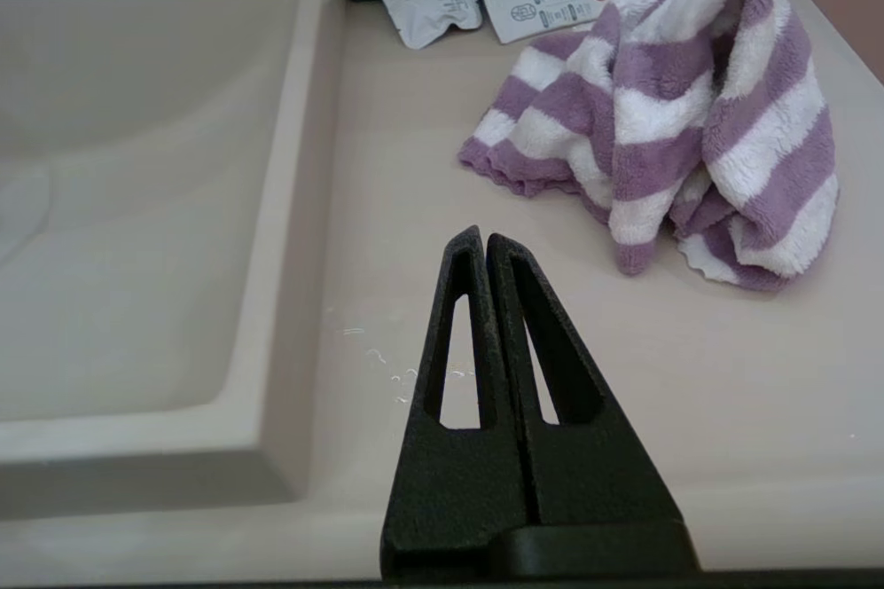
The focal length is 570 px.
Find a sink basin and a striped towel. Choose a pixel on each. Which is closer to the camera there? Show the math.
Sink basin: pixel (109, 106), depth ≈ 42.4 cm
Striped towel: pixel (656, 115), depth ≈ 26.4 cm
Depths: 26.4 < 42.4
Closer to the camera: striped towel
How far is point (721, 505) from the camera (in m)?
0.228
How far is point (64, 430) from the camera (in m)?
0.212
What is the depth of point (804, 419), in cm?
25.0
